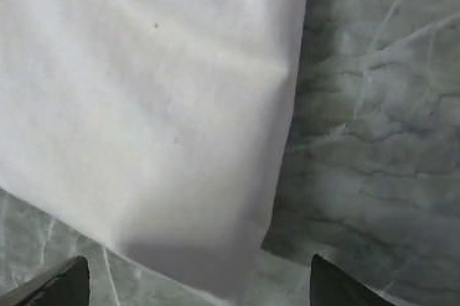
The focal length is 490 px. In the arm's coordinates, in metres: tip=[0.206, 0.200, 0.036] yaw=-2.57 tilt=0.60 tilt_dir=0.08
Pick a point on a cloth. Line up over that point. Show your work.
Cloth: pixel (101, 61)
Where the gripper would land: (197, 268)
Gap right in the image ≈ -0.033 m
Gap up in the image ≈ 0.058 m
Image right, in the arm's axes = (cos(yaw), sin(yaw)) = (cos(-2.57), sin(-2.57)) = (-0.841, -0.541)
Image up, in the arm's axes = (-sin(yaw), cos(yaw)) = (0.541, -0.841)
Move = gap right · image right + gap up · image up = -0.033 · (-0.841, -0.541) + 0.058 · (0.541, -0.841) = (0.059, -0.031) m
New position = tip + move = (0.206, 0.200) + (0.059, -0.031) = (0.265, 0.169) m
Length of the move = √(0.059² + (-0.031)²) = 0.067 m
Lined up before the move (within 0.02 m)? 0.067 ≥ 0.02, so no
